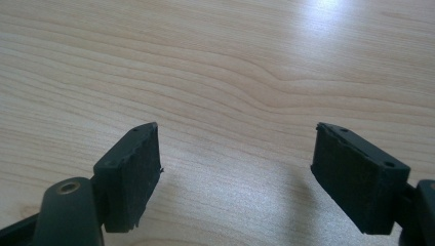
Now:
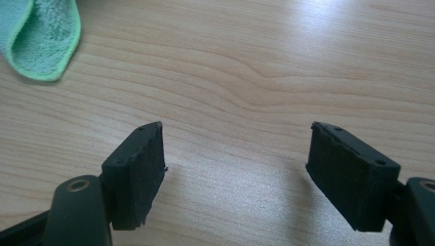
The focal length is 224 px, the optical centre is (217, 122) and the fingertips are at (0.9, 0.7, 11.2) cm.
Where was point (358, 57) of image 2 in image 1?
[371, 63]
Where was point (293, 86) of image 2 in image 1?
[309, 89]
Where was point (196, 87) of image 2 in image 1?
[213, 88]
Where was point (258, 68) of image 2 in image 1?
[273, 71]
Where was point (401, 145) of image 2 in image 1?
[416, 148]
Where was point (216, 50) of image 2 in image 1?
[232, 53]
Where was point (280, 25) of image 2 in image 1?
[293, 30]
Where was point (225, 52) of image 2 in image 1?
[240, 55]
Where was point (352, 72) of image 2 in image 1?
[365, 77]
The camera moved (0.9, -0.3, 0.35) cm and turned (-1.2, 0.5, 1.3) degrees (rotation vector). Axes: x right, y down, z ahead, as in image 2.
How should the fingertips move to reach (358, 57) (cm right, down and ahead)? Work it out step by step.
Same point in image 1: (371, 63)
Lens distortion: small
With the camera's turn undone = (371, 63) rotated by (1.2, -0.5, -1.3) degrees = (368, 55)
Disparity in x = 368 − 358 = 10 px
Pixels from centre = 368 − 217 = 151 px
Depth = (focal length × move right − pixels from centre × move ahead) ÷ disparity = (224 × 0.9 − 151 × 0.35) ÷ 10 = (201.6 − 52.85) ÷ 10 = 148.75 ÷ 10 = 14.9 cm
Right of the camera = (x − centre x) × depth ÷ focal length = (358 − 217) × 14.9 ÷ 224 = 9.4 cm
Down from the camera = (y − centre y) × depth ÷ focal length = (57 − 122) × 14.9 ÷ 224 = -4.3 cm
From the fingertips = (right, down, depth) − fingertips = (9.4, -4.3, 14.9) − (0.9, 0.7, 11.2) = (8.5, -5.0, 3.7) cm
Between the fingers? no
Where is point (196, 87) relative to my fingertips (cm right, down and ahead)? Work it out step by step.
Same point in image 1: (213, 88)
Lens distortion: small
With the camera's turn undone = (213, 88) rotated by (1.2, -0.5, -1.3) degrees = (210, 83)
Disparity in x = 210 − 196 = 14 px
Pixels from centre = 210 − 217 = -7 px
Depth = (focal length × move right − pixels from centre × move ahead) ÷ disparity = (224 × 0.9 − (-7) × 0.35) ÷ 14 = (201.6 − (-2.45)) ÷ 14 = 204.05 ÷ 14 = 14.6 cm
Right of the camera = (x − centre x) × depth ÷ focal length = (196 − 217) × 14.6 ÷ 224 = -1.4 cm
Down from the camera = (y − centre y) × depth ÷ focal length = (87 − 122) × 14.6 ÷ 224 = -2.3 cm
From the fingertips = (right, down, depth) − fingertips = (-1.4, -2.3, 14.6) − (0.9, 0.7, 11.2) = (-2.3, -3.0, 3.4) cm
Between the fingers? no
